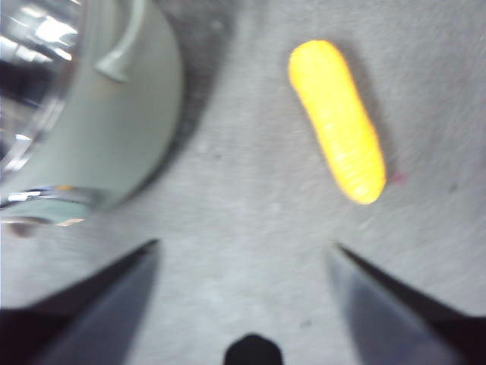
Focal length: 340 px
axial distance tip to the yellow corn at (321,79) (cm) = 17
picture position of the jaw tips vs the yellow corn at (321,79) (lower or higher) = lower
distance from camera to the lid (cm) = 32
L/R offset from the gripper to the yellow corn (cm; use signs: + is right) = 6
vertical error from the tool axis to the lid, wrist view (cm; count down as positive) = -9
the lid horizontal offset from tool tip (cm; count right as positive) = -19
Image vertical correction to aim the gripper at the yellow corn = up
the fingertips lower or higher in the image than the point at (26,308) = higher
